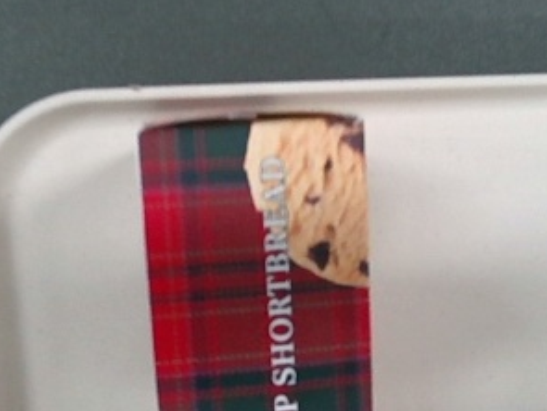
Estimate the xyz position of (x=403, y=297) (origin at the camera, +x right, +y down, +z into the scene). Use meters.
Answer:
(0.039, 0.028, 0.213)

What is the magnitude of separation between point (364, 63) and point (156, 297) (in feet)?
0.381

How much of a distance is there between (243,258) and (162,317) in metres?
0.017

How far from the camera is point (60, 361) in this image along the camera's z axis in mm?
198

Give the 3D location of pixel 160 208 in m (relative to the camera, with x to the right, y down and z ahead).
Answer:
(-0.019, 0.001, 0.119)

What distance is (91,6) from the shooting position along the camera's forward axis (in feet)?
0.652

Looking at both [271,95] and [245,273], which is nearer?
[245,273]

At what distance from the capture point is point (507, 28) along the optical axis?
0.217m

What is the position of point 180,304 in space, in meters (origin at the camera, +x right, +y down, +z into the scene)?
(-0.016, 0.017, 0.120)

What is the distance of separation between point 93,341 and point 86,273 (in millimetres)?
19

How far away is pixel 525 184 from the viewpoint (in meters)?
0.218

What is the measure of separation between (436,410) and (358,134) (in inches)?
4.93

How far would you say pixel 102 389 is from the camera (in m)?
0.200

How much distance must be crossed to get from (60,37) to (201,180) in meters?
0.099

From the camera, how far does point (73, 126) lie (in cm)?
19.5

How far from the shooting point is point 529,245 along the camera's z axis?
219 mm

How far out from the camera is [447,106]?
0.213 meters

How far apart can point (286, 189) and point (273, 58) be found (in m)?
0.094

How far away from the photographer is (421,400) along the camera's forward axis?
0.216 metres

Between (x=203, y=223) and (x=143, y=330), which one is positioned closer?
(x=203, y=223)

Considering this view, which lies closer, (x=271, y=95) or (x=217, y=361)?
(x=217, y=361)
